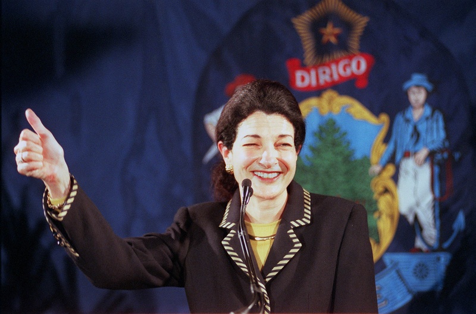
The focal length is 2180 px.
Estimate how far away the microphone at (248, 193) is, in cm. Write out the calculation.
Edges: (245, 178), (244, 209)
Real span across the view ≈ 5.8 cm
Span in the image = √((245 − 244)² + (209 − 178)²) = 31 px
Distance from the camera = focal length × real span ÷ span in the image = 2180 × 5.8 ÷ 31 = 407.9 cm
